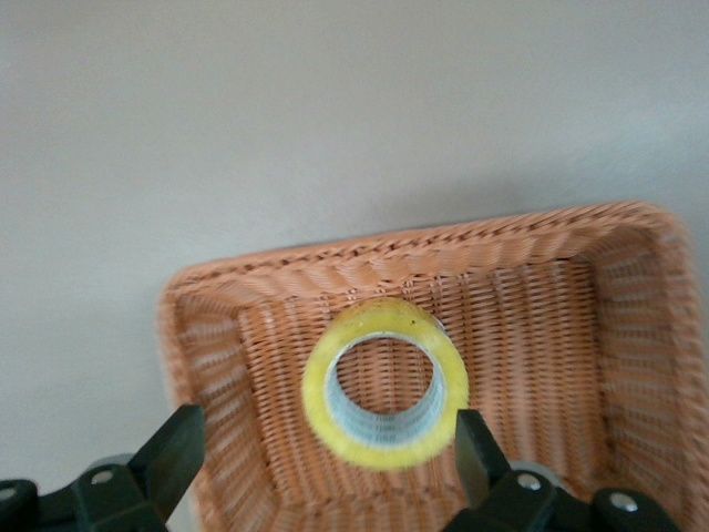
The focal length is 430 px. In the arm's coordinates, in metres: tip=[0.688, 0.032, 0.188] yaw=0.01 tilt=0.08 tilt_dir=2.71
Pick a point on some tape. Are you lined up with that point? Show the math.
Tape: at (378, 446)
Going straight down, the gripper lands at: (362, 337)
Gap right in the image ≈ 0.013 m
Gap up in the image ≈ -0.066 m
Image right, in the arm's axes = (cos(yaw), sin(yaw)) = (cos(0.01), sin(0.01)) = (1.000, 0.010)
Image up, in the arm's axes = (-sin(yaw), cos(yaw)) = (-0.010, 1.000)
Move = gap right * image right + gap up * image up = 0.013 * (1.000, 0.010) + (-0.066) * (-0.010, 1.000) = (0.014, -0.066) m
New position = tip + move = (0.688, 0.032) + (0.014, -0.066) = (0.702, -0.034) m
Length of the move = sqrt(0.014^2 + (-0.066)^2) = 0.067 m
Lined up (within 0.02 m)? 0.067 >= 0.02, so no
